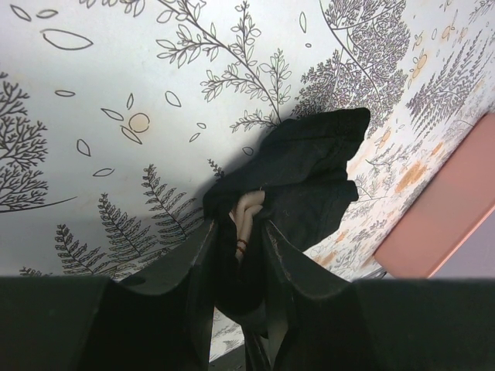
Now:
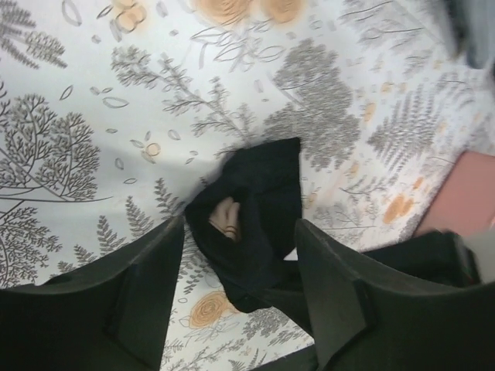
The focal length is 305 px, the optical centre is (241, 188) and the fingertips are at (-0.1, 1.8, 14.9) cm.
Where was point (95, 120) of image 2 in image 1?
[29, 73]
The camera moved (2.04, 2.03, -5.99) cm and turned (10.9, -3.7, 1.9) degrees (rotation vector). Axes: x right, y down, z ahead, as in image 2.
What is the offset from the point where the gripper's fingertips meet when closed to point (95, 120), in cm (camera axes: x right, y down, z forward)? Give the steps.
Match in image 1: (29, 73)
Lens distortion: small
With the camera's turn undone = (29, 73) rotated by (-10.9, 3.7, -1.9) degrees = (64, 145)
Shift in x = 64 - 95 = -31 px
Pixels from centre = 64 - 241 = -177 px
Depth = (focal length * move right - pixels from centre * move ahead) / shift = (305 * 2.04 - (-177) * (-5.99)) / (-31) = (622.2 - 1060.23) / (-31) = -438.03 / (-31) = 14.1 cm
Right of the camera = (x - centre x) * depth / focal length = (95 - 241) * 14.1 / 305 = -6.7 cm
Down from the camera = (y - centre y) * depth / focal length = (120 - 188) * 14.1 / 305 = -3.1 cm
Offset = (right, down, depth) - fingertips = (-6.7, -3.1, 14.1) - (-0.1, 1.8, 14.9) = (-6.6, -4.9, -0.8) cm
Between the fingers? no
